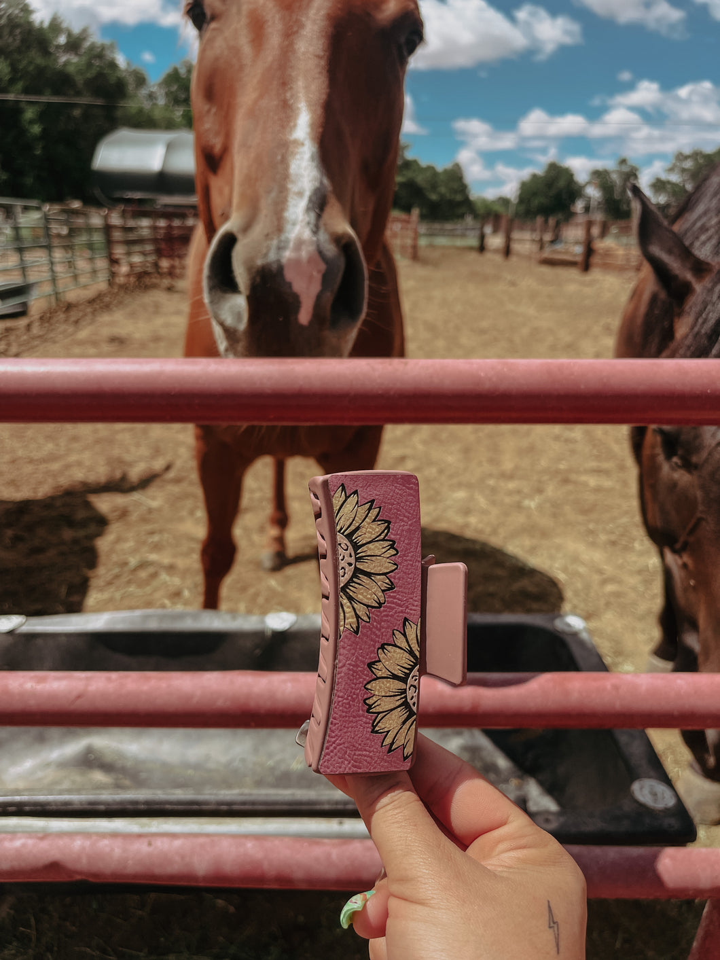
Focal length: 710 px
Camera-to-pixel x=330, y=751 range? ~9.5in
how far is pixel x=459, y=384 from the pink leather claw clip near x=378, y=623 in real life ~4.9in
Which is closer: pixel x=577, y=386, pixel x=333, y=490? Pixel x=333, y=490
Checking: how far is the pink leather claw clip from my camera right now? ~9.4in
